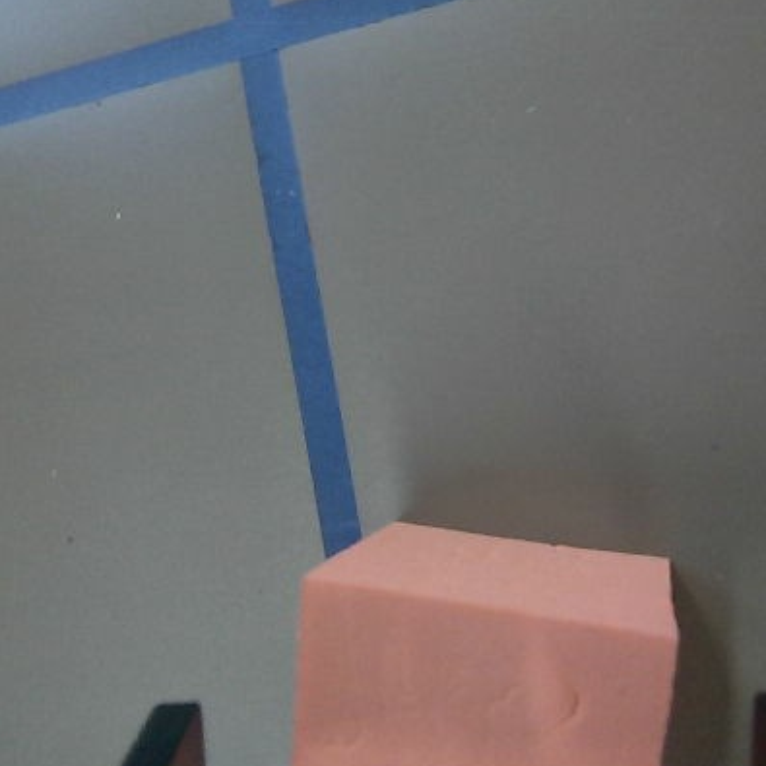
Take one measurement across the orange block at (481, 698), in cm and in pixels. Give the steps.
Actual size ≈ 5.9 cm
Edges: (297, 687), (667, 710)
Size in pixels = √((667 - 297)² + (710 - 687)²) = 371 px
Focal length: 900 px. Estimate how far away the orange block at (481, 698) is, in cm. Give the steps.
Depth = focal length · actual size / size in pixels = 900 · 5.9 / 371 = 14.3 cm
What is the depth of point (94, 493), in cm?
22.7
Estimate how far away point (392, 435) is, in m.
0.21
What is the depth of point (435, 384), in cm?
20.4
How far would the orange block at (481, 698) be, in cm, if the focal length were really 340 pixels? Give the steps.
Depth = focal length · actual size / size in pixels = 340 · 5.9 / 371 = 5.4 cm
